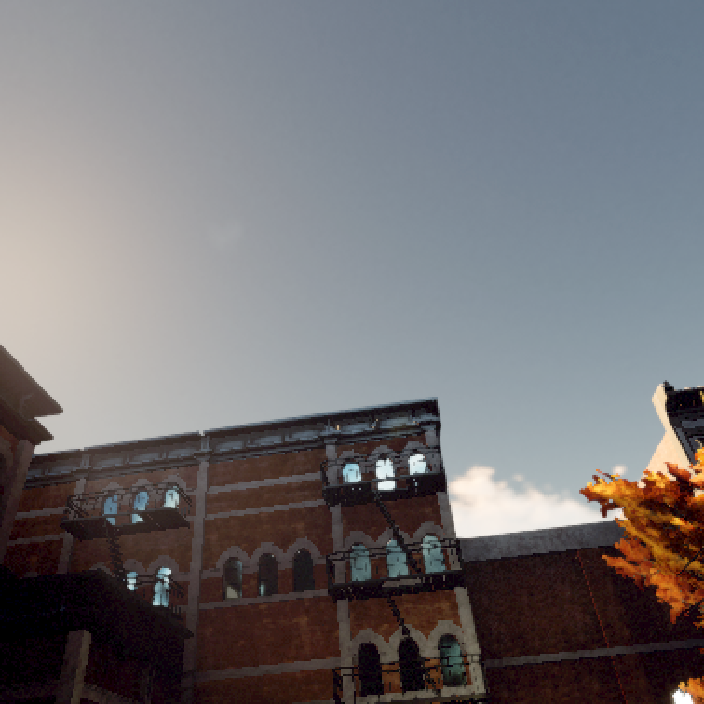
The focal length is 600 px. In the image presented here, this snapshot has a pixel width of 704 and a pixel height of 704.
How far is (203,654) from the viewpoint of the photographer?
15.1 m

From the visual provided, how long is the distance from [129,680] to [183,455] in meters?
7.09

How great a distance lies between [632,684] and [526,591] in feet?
10.6

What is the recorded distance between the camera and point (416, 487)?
1635 cm

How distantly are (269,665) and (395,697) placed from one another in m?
3.17

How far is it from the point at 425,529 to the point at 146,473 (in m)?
8.80

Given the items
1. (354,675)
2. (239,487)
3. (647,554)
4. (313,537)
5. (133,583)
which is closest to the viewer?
(647,554)

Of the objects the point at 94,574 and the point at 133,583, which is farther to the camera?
the point at 133,583

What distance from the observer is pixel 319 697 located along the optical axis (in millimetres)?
14182

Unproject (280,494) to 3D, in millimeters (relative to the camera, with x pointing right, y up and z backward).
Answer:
(-2146, -4222, -17481)

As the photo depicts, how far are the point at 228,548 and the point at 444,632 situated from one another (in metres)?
6.19

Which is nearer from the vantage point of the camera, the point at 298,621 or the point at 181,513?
the point at 298,621

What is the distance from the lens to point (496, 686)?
16.1 meters

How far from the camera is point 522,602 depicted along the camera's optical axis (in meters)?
17.2

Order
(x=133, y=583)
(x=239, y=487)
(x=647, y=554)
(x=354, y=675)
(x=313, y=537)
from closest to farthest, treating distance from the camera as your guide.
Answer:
(x=647, y=554), (x=354, y=675), (x=133, y=583), (x=313, y=537), (x=239, y=487)

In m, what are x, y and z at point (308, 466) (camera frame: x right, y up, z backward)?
(-1.36, -3.48, -17.92)

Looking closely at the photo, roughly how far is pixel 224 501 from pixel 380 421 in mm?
5278

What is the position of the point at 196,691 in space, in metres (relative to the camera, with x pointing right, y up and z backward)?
(-3.86, -8.39, -14.58)

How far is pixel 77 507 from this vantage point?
16.5m

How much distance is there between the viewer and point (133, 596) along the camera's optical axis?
40.5 ft

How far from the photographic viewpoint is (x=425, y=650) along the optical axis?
14.5 metres

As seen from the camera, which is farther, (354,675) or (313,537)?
(313,537)

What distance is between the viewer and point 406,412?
732 inches
